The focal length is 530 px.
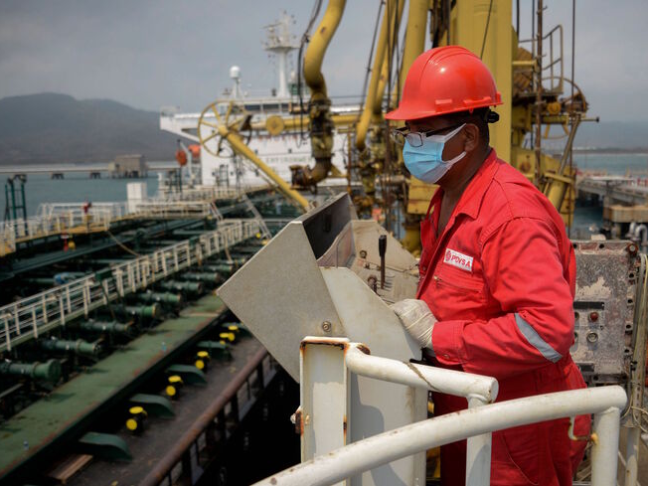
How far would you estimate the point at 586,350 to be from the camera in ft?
9.61

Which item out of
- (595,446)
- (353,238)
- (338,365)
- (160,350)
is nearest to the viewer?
(595,446)

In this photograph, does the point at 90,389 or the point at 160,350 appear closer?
the point at 90,389

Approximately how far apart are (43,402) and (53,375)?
0.51 meters

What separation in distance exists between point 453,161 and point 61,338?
11986 millimetres

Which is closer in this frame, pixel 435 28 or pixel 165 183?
pixel 435 28

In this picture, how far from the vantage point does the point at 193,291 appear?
16497 mm

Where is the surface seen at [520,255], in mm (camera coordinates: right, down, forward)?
(624, 41, 1637)

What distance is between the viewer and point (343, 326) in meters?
1.95

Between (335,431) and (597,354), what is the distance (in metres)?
1.89

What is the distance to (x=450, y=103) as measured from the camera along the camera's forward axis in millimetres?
1931

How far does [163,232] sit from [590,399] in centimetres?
2275

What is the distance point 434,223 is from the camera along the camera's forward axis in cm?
235

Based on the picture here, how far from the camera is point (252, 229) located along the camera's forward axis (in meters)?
24.8

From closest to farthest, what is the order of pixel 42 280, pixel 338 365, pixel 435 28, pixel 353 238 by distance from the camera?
pixel 338 365 → pixel 353 238 → pixel 435 28 → pixel 42 280

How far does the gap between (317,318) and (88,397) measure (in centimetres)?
943

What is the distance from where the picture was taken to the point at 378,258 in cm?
349

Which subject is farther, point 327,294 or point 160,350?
point 160,350

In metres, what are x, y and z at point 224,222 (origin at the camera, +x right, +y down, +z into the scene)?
(-4.52, -0.95, 24.30)

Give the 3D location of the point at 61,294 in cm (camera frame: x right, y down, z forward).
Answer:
(-583, 115, 1212)

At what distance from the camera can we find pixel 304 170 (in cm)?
1679

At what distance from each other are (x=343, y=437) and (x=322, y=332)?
15.0 inches

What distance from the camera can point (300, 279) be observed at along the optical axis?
1.96 meters
